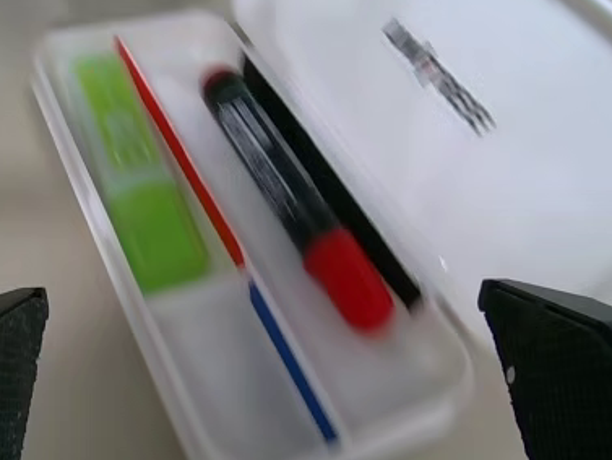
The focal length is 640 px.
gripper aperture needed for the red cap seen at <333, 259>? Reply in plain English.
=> 1.7 cm
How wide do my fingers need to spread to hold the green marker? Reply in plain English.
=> Best guess: 2.5 cm.
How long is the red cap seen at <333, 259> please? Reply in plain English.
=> 3.5 cm or so.
